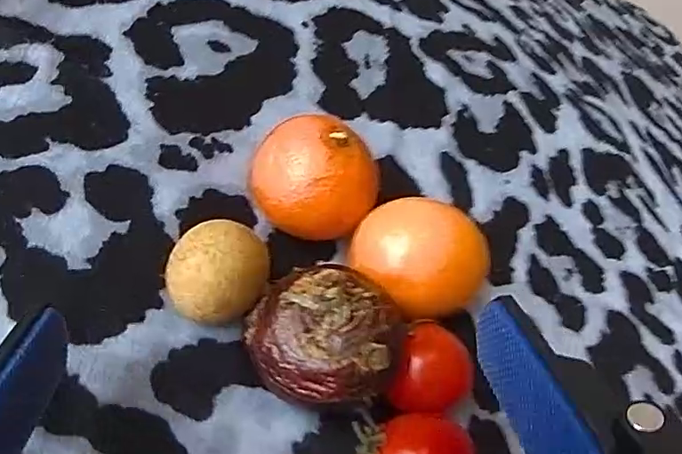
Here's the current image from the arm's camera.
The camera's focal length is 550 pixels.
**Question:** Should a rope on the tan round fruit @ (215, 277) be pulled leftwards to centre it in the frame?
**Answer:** no

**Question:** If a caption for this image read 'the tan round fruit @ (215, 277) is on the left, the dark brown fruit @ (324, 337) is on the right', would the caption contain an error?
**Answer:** no

